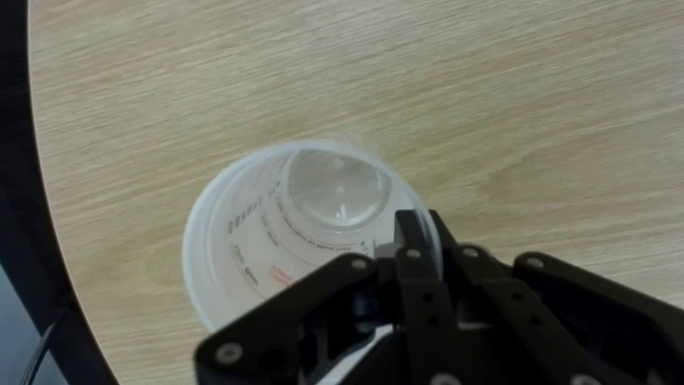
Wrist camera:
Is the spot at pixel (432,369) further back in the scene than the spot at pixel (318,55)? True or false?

false

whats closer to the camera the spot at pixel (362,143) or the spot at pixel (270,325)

spot at pixel (270,325)

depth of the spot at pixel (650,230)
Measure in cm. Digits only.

23.2

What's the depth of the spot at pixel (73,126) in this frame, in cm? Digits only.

23.1

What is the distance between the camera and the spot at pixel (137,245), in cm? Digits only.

25.2

